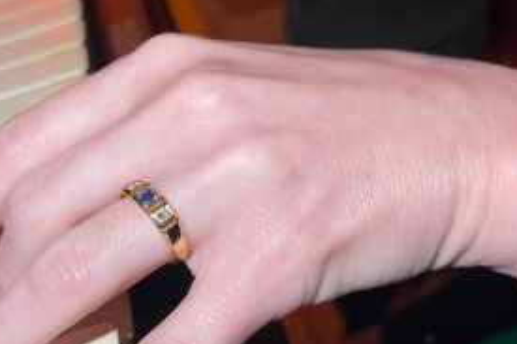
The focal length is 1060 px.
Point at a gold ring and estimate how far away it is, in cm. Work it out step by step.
Pixel: (158, 215)
Edge pixels: (134, 181), (187, 256)
Apparent size = √((187 − 134)² + (256 − 181)²) = 92 px
Physical size ≈ 1.8 cm
Distance from the camera = focal length × physical size / apparent size = 1060 × 1.8 / 92 = 20.7 cm
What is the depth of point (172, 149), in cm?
21.7
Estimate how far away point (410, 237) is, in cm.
22.2
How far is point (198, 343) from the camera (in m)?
0.201
